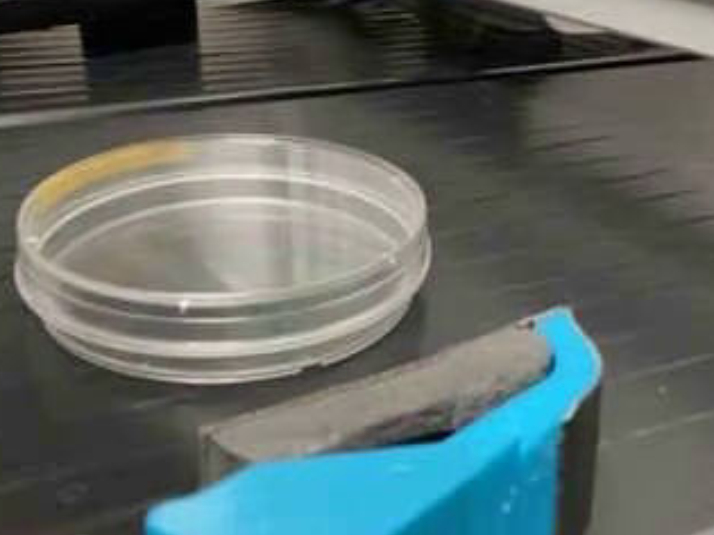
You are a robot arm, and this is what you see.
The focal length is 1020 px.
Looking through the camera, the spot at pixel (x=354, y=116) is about 14.6 inches away.
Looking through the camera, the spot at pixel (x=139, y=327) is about 8.2 inches away.
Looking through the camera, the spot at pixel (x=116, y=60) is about 17.2 inches away.
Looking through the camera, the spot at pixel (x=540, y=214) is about 11.7 inches away.
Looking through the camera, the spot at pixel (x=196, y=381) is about 8.4 inches away.
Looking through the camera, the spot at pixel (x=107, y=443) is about 7.7 inches away.
